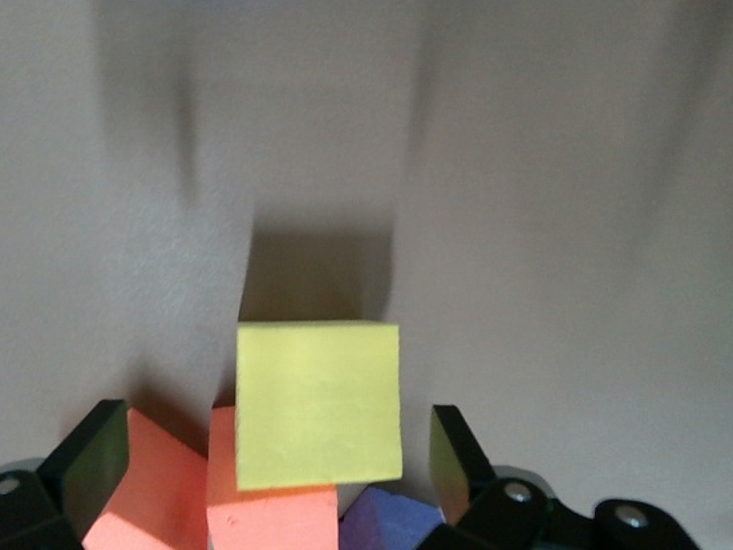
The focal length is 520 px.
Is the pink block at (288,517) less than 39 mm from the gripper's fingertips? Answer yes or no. no
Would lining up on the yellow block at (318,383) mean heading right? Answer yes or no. yes
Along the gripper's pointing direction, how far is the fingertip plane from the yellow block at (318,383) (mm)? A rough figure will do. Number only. 35
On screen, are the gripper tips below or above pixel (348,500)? above
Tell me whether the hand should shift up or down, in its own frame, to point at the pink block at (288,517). down
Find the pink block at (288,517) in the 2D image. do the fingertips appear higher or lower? higher
